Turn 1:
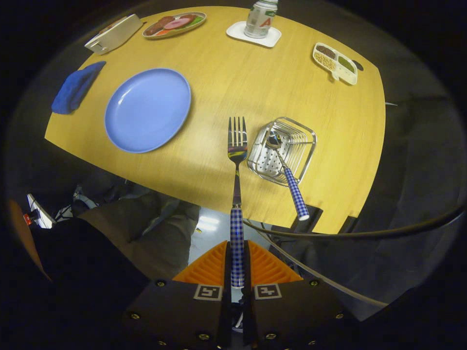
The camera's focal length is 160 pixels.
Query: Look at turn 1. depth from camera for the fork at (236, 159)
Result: about 16.8 cm
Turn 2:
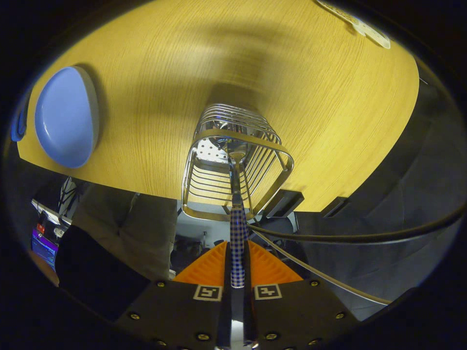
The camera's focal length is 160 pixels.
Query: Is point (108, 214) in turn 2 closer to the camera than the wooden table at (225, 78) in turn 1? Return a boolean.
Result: false
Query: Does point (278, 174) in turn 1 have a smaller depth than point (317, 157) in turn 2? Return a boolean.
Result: false
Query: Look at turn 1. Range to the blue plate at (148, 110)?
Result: about 28.1 cm
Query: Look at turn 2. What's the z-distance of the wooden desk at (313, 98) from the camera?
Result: about 16.1 cm
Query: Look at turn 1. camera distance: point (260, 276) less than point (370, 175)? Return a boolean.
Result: true
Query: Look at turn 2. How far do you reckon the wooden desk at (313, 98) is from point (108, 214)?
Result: about 52.9 cm
